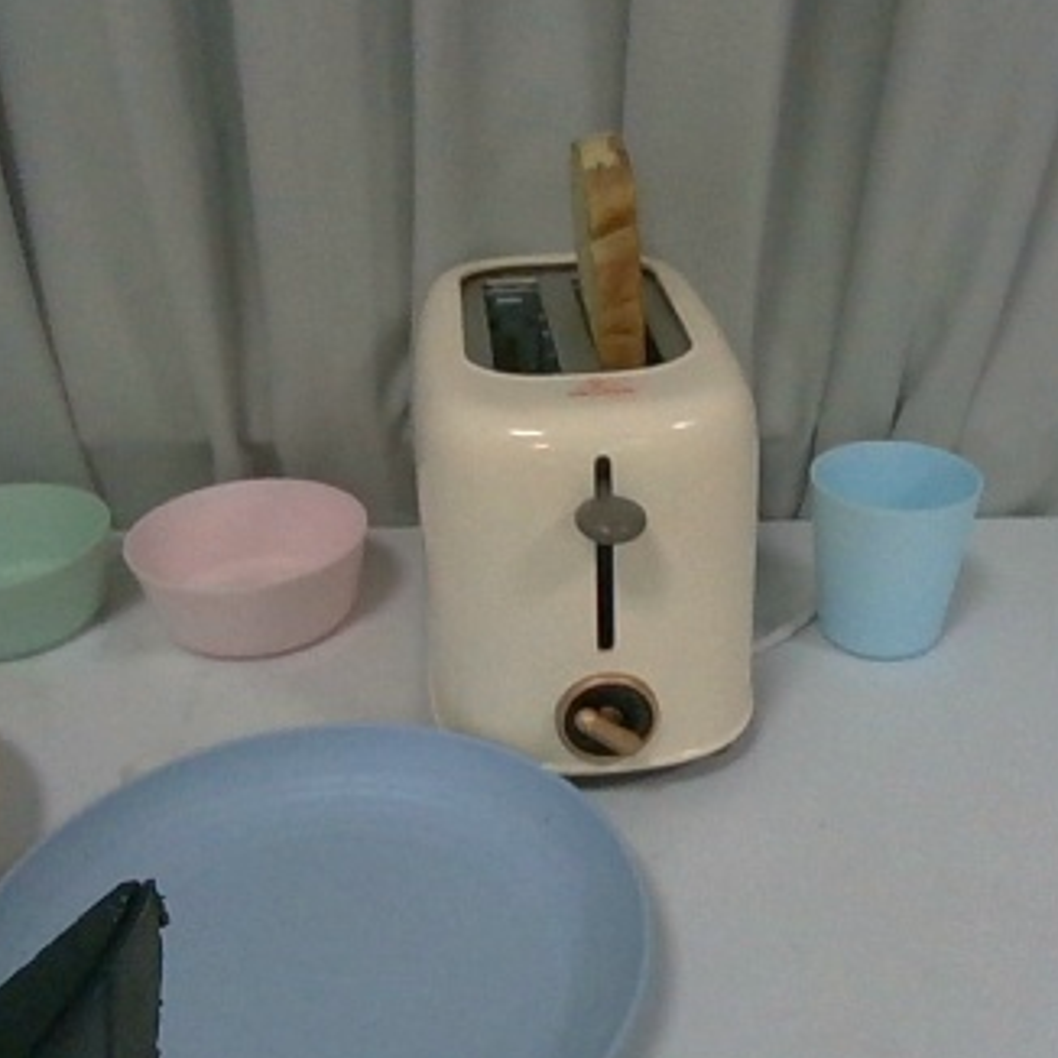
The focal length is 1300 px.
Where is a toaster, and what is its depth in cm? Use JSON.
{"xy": [585, 494], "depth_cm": 45.4}
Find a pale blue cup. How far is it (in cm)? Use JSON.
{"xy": [916, 533], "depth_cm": 55.9}
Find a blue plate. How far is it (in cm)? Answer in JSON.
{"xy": [413, 926], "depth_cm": 45.5}
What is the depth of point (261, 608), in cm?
59.7
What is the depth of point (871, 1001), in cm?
42.7
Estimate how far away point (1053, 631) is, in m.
0.62
